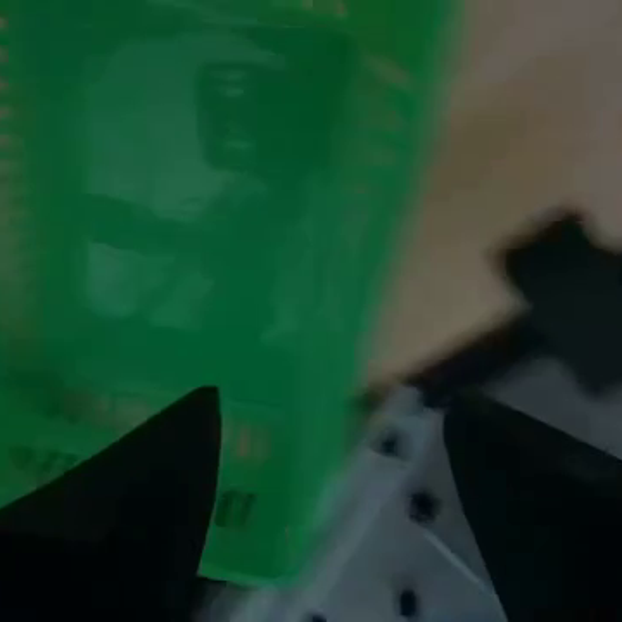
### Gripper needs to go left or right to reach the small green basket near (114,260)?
left

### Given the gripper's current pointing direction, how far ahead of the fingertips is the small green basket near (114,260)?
8.0 cm

